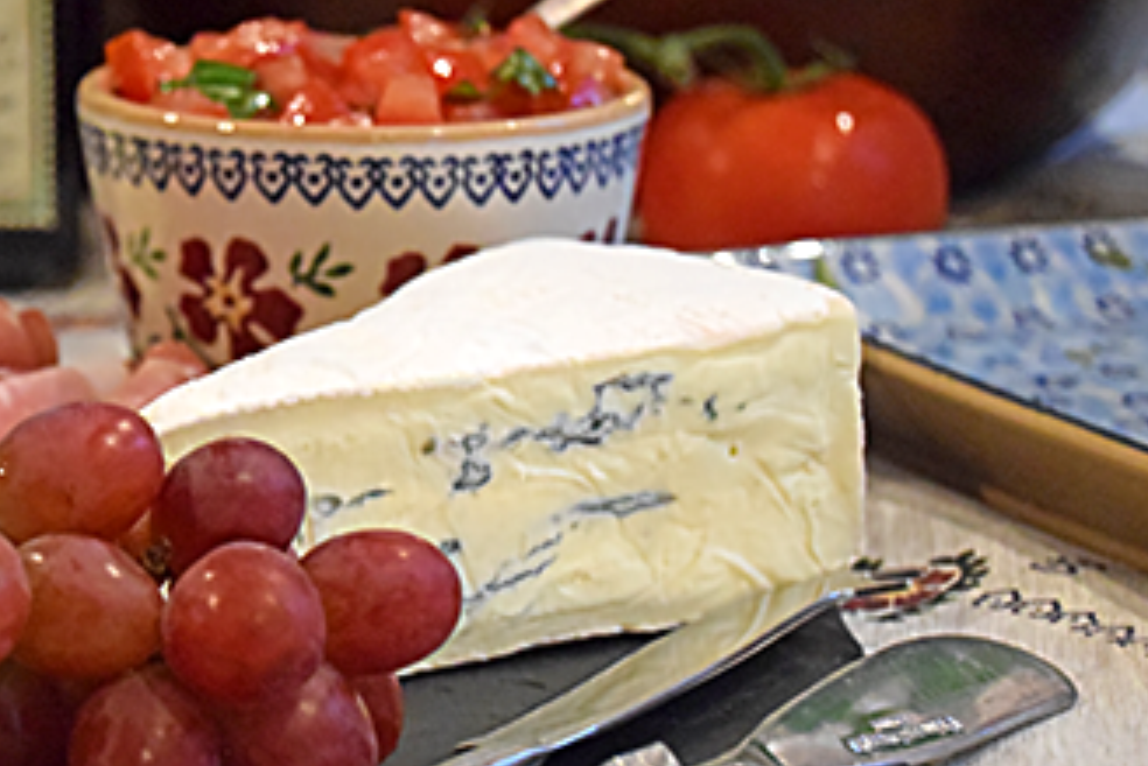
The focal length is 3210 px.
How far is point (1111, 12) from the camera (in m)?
0.856
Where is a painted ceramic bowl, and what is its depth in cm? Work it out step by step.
Pixel: (330, 204)
Edges: (106, 232), (638, 162)
Size in the image = sqrt((638 - 106)^2 + (232 - 162)^2) = 537 px
True size: about 10.8 cm
Depth = focal length * true size / size in the image = 3210 * 10.8 / 537 = 64.6 cm
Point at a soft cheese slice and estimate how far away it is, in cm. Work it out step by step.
Pixel: (575, 431)
Edges: (148, 410), (862, 445)
Size in the image = sqrt((862 - 148)^2 + (445 - 410)^2) = 715 px
True size: about 12.6 cm
Depth = focal length * true size / size in the image = 3210 * 12.6 / 715 = 56.6 cm
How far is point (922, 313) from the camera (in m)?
0.689
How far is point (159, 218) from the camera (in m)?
0.656
